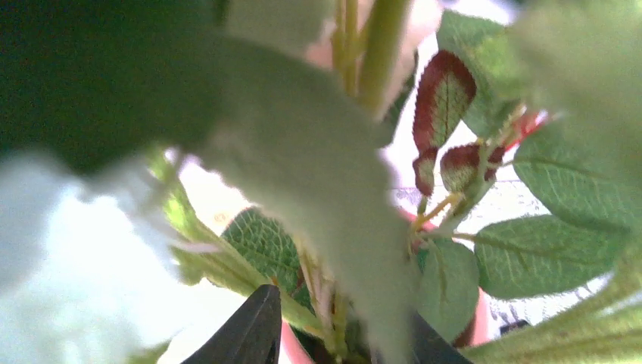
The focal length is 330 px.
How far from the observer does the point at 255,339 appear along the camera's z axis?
0.069 m

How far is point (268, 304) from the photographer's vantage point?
0.267 ft
